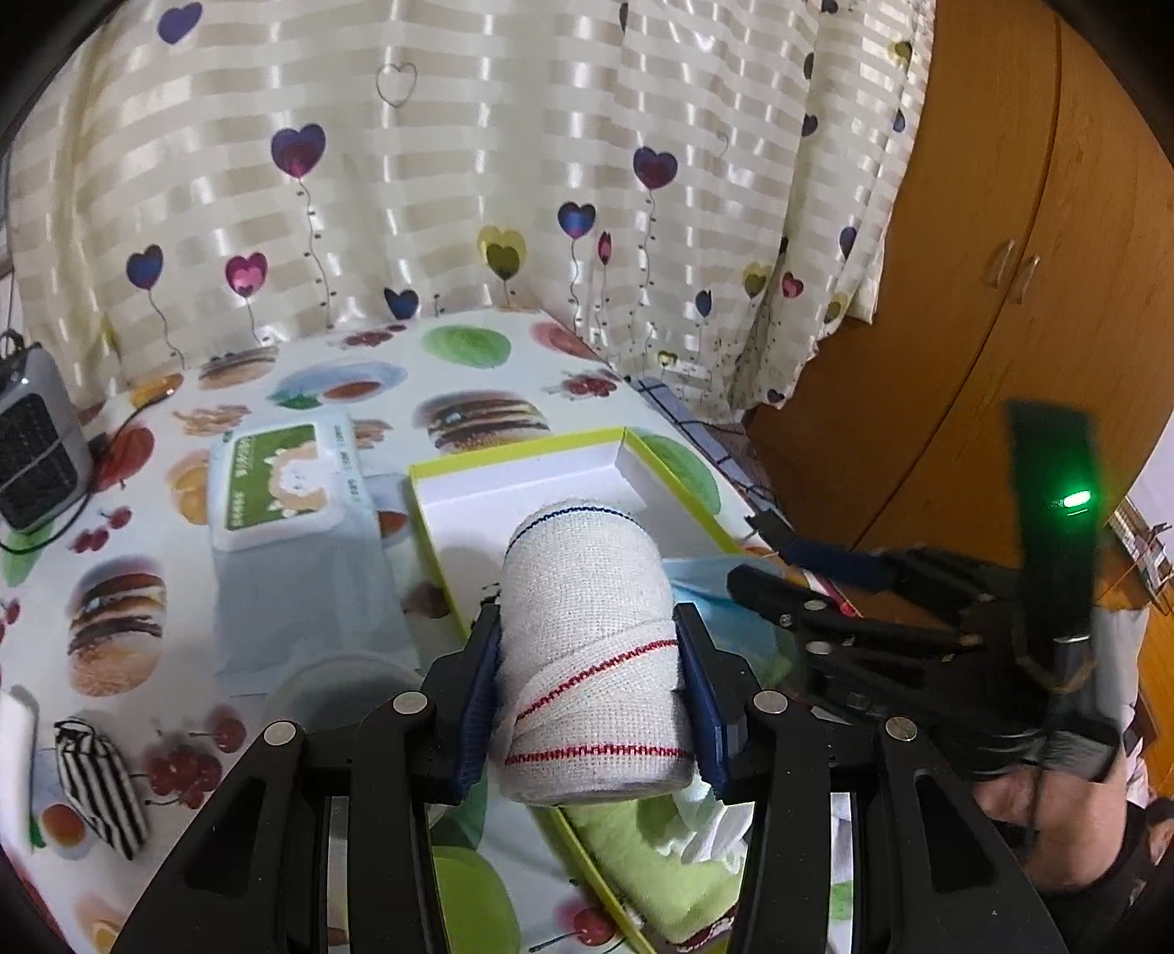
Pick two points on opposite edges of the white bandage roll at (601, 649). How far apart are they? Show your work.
Real span ≈ 4.0 cm
Opposite edges: (500, 660), (675, 642)
Apparent span = √((675 - 500)² + (660 - 642)²) = 176 px
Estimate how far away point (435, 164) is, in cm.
36.9
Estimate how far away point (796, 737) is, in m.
0.06
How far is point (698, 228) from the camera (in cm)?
58.1
